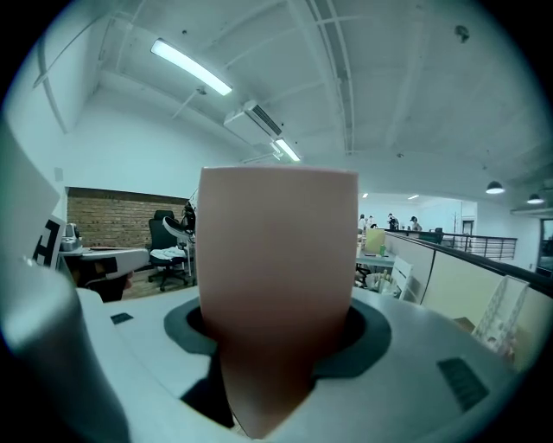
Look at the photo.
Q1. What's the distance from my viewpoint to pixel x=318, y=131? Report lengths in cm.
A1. 280.4

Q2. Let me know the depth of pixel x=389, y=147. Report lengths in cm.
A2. 285.4

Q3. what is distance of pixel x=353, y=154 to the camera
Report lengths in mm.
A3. 3543

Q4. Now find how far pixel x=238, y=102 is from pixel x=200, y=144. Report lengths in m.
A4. 1.287

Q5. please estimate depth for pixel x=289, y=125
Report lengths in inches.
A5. 107.5

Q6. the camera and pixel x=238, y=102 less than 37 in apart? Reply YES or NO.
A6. NO

